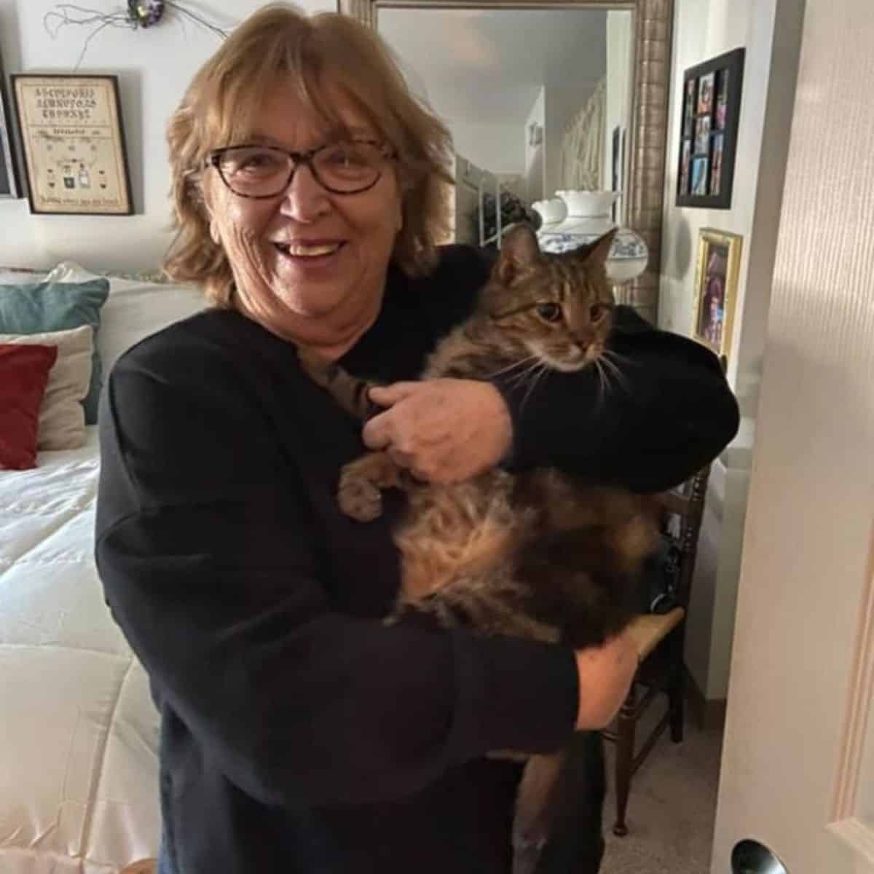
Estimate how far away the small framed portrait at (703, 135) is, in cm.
238.9
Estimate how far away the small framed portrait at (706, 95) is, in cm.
234.4
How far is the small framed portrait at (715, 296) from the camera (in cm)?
231.4
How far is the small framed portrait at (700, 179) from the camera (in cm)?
241.4
